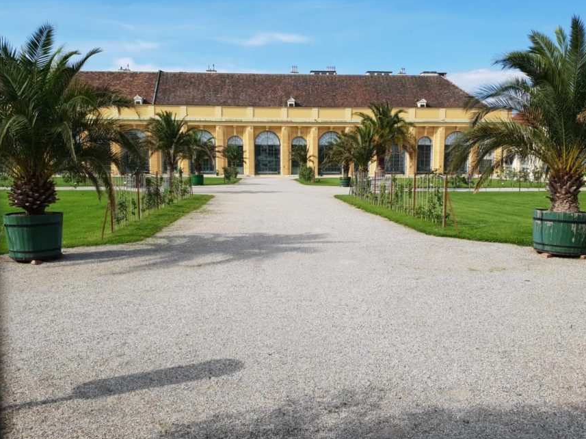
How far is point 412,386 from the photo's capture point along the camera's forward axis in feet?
13.2

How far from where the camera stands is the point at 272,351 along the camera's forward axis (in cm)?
481

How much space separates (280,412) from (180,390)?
806mm

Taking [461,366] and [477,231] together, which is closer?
[461,366]

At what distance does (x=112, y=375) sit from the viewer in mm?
4245

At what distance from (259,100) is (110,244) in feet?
169

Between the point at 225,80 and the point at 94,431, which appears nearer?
the point at 94,431

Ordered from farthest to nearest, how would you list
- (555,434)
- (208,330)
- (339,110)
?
(339,110) → (208,330) → (555,434)

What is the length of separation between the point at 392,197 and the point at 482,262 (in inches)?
402

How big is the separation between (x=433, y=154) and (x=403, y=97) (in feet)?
24.6

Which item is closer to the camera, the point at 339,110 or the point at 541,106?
the point at 541,106

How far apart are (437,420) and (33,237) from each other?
24.9ft

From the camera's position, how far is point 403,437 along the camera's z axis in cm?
326

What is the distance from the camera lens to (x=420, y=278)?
794 cm

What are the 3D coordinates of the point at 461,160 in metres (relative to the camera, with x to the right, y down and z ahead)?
(3.38, -1.19, 10.78)

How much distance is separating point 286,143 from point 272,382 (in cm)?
5688

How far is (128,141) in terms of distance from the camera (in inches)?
395

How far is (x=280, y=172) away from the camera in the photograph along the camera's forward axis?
201 ft

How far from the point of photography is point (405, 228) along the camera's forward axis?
13979 millimetres

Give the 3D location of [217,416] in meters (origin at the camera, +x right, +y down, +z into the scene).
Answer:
(-0.49, 1.30, 3.54)

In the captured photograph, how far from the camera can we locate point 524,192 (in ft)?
103

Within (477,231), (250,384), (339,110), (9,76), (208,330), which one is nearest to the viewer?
(250,384)

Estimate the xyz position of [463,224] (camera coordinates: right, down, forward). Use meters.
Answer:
(4.70, 0.13, 14.82)
